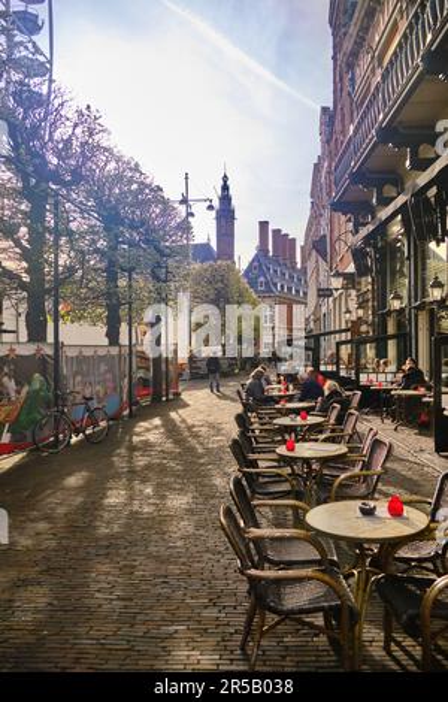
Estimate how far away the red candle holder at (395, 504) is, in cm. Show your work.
Edge pixels: (395, 494), (395, 517)
Actual size ≈ 15.1 cm
Apparent size = 517 − 494 = 23 px
Focal length ≈ 610 px
Depth = focal length × actual size ÷ apparent size = 610 × 15.1 ÷ 23 = 400.5 cm
